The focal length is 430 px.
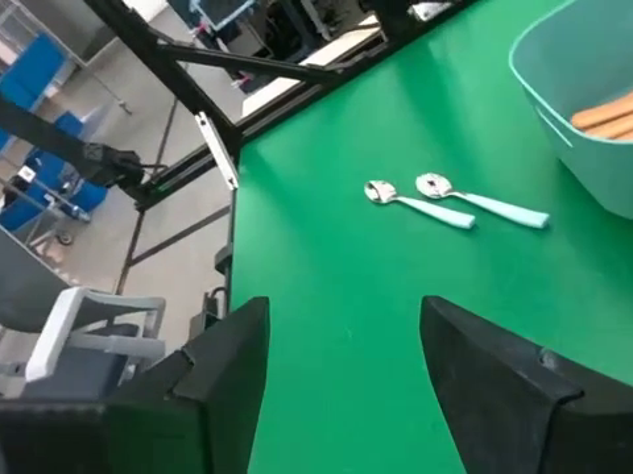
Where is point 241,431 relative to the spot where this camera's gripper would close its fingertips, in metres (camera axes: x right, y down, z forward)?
(-0.021, 0.016, -0.031)

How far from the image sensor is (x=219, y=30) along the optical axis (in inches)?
103.07

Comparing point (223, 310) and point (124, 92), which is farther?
point (124, 92)

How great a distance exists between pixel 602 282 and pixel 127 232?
315.5cm

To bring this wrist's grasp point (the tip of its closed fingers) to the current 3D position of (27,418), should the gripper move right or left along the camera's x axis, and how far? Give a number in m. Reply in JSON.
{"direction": "left", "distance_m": 0.031}

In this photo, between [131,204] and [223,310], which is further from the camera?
[131,204]

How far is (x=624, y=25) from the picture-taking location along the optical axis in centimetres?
39.1

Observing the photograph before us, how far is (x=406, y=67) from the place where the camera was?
0.670m

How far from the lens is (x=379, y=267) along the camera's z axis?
0.473 metres

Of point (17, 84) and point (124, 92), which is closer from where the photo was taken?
point (17, 84)

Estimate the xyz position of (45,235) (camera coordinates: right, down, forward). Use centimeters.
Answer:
(-231.2, -1.6, 354.8)

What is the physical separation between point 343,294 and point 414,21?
47.8 cm

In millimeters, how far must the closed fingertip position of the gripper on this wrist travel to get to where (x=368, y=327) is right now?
338

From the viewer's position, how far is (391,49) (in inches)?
27.97

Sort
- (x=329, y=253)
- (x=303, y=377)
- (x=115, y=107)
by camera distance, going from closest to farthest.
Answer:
(x=303, y=377)
(x=329, y=253)
(x=115, y=107)

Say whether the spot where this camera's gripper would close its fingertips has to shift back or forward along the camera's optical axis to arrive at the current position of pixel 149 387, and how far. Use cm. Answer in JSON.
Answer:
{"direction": "back", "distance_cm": 4.9}

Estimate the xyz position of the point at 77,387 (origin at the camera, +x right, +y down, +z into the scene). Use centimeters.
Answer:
(-72.0, 45.3, 124.7)

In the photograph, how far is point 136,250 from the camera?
9.218 ft

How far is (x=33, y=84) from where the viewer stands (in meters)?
3.514

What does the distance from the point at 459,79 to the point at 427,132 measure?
0.096 metres

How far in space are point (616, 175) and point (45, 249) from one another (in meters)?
4.042

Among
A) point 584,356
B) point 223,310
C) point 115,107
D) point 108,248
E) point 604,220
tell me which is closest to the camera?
point 584,356

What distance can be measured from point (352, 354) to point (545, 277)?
0.190 m

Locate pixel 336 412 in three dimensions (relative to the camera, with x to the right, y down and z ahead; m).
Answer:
(0.019, 0.166, 0.401)

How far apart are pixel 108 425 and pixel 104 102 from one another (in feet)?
17.554

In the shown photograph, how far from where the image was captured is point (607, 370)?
30.7 cm

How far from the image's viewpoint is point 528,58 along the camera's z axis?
0.386 meters
